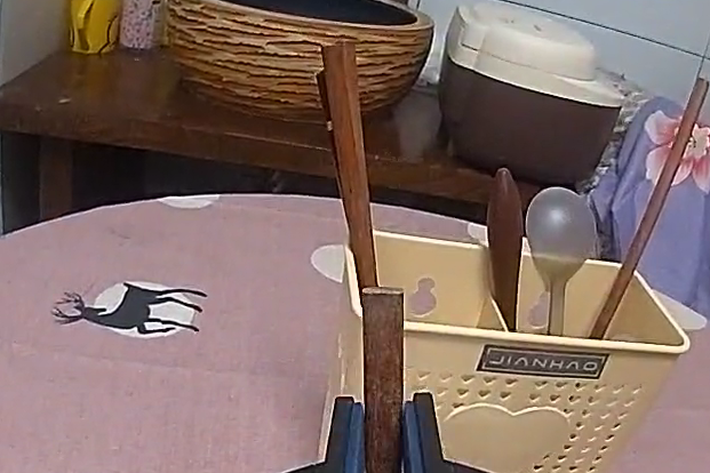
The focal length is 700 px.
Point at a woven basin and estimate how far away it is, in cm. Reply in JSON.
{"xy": [301, 41], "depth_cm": 81.7}
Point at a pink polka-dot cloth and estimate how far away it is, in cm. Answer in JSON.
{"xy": [16, 407], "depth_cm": 35.9}
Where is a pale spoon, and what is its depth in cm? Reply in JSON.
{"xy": [558, 237], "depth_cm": 31.8}
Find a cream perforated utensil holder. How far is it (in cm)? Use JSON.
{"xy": [524, 407], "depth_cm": 27.2}
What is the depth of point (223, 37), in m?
0.828
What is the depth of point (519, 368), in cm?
26.1
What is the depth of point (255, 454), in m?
0.378
